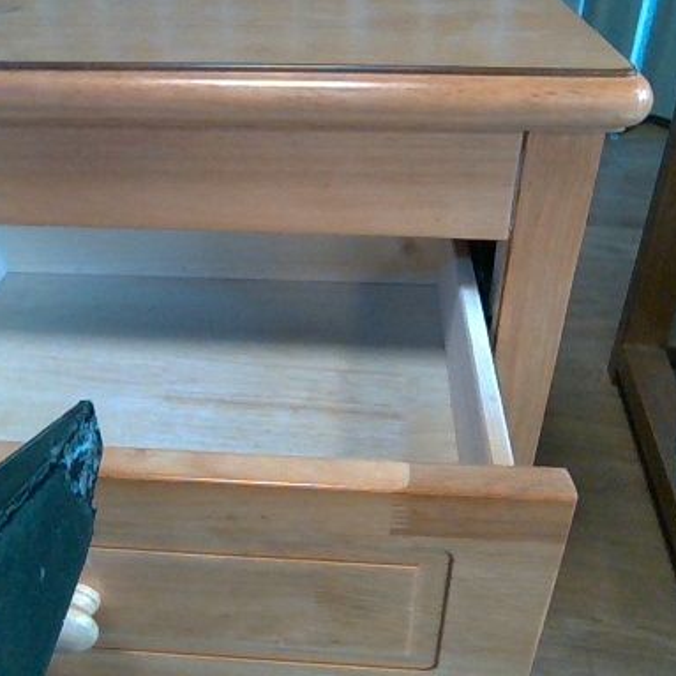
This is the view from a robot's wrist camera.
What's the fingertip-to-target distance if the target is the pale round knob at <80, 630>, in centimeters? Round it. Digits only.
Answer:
22
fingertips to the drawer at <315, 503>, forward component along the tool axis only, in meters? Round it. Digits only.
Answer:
0.09
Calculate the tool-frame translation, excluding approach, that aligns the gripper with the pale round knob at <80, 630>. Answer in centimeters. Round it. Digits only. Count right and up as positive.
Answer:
-10, -18
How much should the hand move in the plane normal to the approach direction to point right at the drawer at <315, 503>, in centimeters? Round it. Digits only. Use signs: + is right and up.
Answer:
-1, -12
